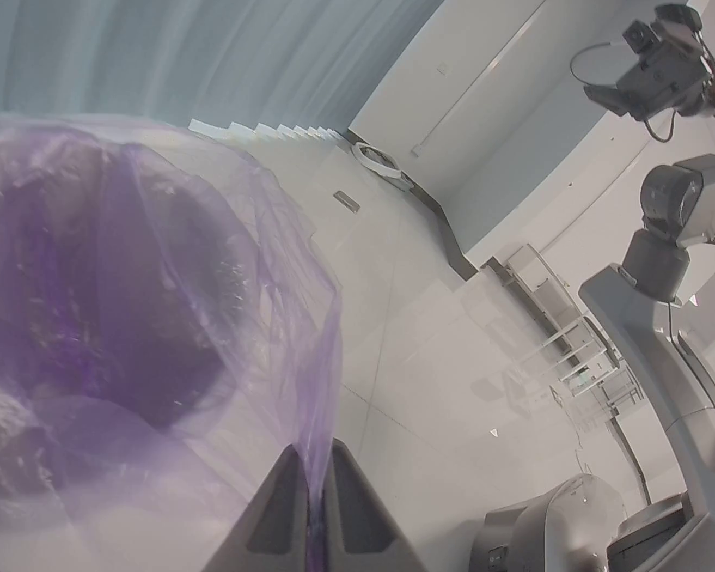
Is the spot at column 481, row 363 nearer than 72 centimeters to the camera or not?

No.

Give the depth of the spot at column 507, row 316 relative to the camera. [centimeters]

165.9 centimeters.

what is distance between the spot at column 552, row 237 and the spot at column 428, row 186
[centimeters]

111.3 centimeters.

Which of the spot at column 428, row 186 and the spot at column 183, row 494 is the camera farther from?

The spot at column 428, row 186.

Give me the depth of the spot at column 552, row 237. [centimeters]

213.8 centimeters.

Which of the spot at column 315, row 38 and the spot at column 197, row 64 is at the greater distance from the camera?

The spot at column 315, row 38.

